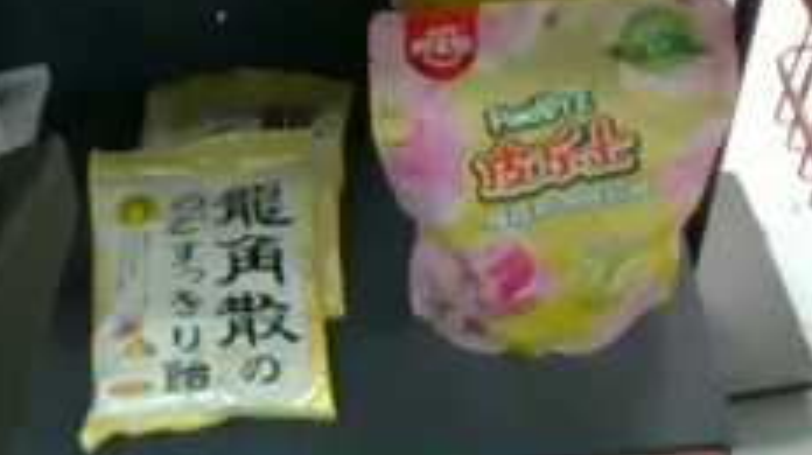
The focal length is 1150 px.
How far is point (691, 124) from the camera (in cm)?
57.0
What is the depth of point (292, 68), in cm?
75.6
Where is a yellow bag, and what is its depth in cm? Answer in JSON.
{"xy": [208, 355], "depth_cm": 61.7}
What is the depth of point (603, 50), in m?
0.556
